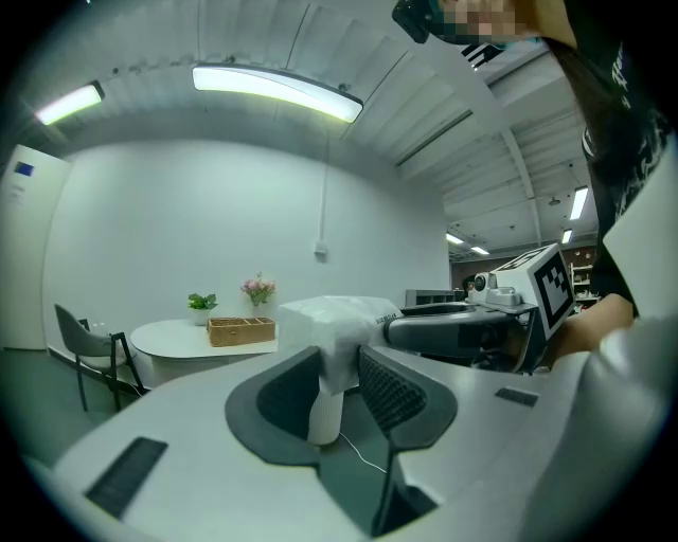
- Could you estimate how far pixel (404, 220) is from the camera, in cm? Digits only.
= 185.5
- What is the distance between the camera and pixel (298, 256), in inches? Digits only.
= 50.6
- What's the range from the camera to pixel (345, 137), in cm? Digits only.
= 152.1
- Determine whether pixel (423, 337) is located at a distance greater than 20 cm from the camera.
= No.
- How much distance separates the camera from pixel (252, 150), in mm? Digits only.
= 1153
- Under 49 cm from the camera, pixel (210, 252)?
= No.
